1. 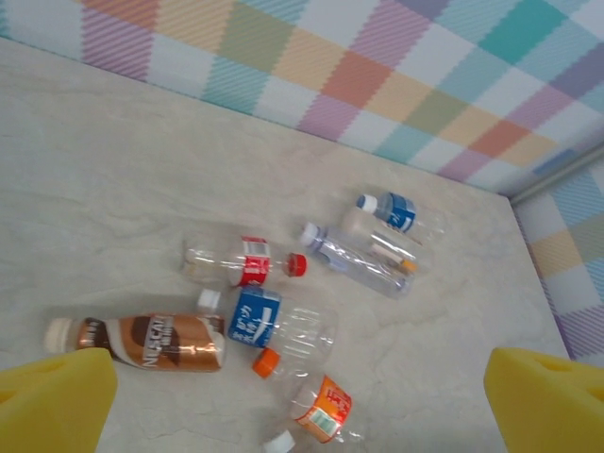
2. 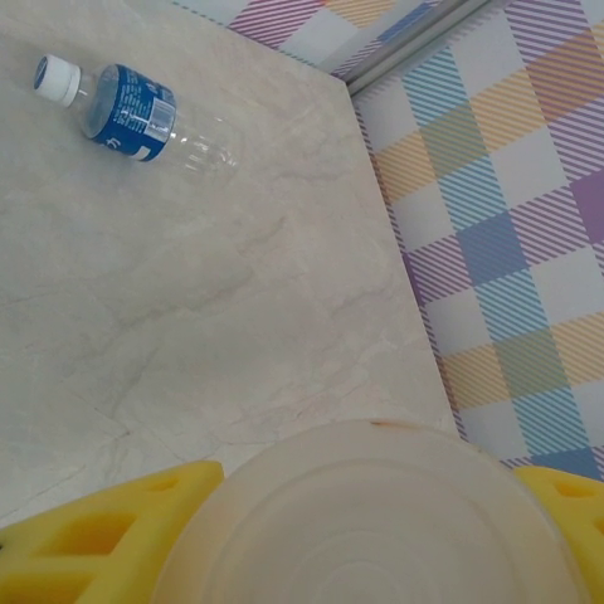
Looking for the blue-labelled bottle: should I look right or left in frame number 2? left
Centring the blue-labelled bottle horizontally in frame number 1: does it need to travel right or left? left
